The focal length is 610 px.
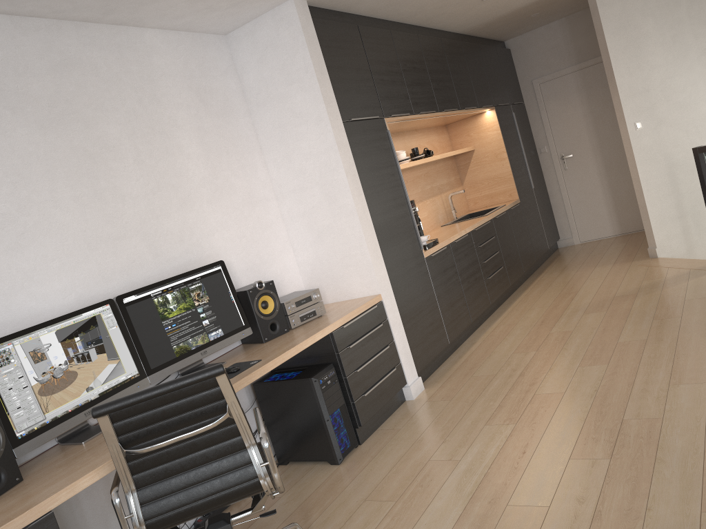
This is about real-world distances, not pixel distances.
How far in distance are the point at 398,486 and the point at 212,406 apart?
1.21 meters

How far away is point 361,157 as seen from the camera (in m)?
4.14

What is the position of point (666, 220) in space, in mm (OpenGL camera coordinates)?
(3010, 421, -5873)

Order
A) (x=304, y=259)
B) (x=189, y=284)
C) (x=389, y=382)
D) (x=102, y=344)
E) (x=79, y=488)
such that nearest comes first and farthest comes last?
(x=79, y=488) → (x=102, y=344) → (x=189, y=284) → (x=389, y=382) → (x=304, y=259)

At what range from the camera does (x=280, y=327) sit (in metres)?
3.64

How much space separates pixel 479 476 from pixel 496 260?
3.27 metres

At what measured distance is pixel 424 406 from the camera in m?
3.91

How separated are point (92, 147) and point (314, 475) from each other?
83.1 inches

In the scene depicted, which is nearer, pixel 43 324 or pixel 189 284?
pixel 43 324

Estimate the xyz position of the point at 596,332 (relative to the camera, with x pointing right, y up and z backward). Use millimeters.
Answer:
(1721, -481, -4330)

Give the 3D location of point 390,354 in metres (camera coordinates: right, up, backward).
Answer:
(0.24, -0.59, -3.98)

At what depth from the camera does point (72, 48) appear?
10.3 ft

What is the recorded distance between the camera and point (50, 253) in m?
2.84

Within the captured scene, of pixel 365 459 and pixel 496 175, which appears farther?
pixel 496 175

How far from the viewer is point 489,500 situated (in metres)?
2.63

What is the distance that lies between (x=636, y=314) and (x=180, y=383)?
11.6ft

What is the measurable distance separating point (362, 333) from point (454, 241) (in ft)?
5.66

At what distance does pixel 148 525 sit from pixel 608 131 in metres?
6.81

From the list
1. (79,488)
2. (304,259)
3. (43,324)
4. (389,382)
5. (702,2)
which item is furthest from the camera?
(702,2)

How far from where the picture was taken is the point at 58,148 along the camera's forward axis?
2.97 metres

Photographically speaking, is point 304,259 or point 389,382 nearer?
point 389,382

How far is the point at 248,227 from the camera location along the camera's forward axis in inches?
156

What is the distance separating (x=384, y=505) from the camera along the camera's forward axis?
9.36 ft
